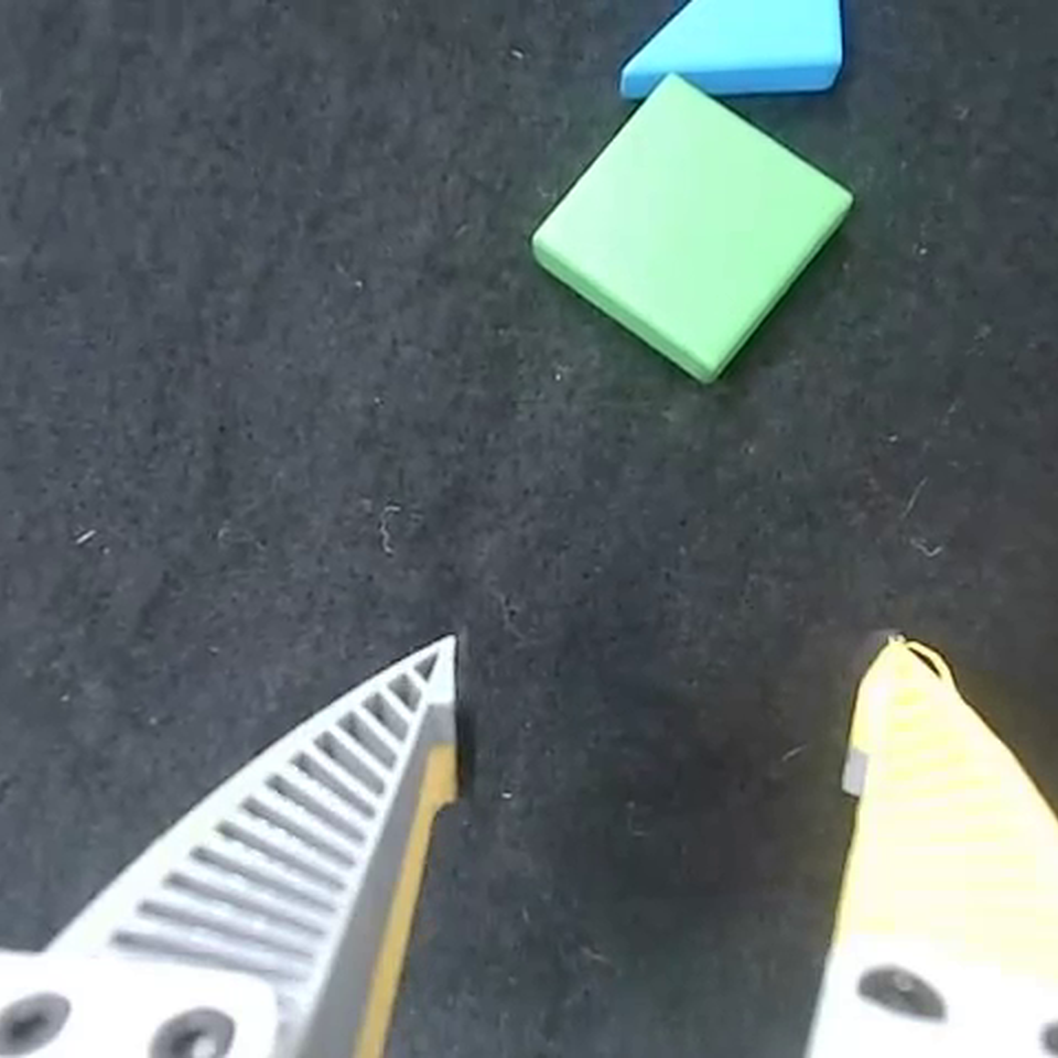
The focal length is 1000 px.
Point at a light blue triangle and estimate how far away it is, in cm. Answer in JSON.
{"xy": [739, 51], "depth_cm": 16.1}
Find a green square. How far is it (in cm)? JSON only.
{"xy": [695, 223], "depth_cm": 15.4}
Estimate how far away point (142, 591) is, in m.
0.161
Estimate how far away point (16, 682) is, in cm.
16.1
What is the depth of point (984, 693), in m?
0.146
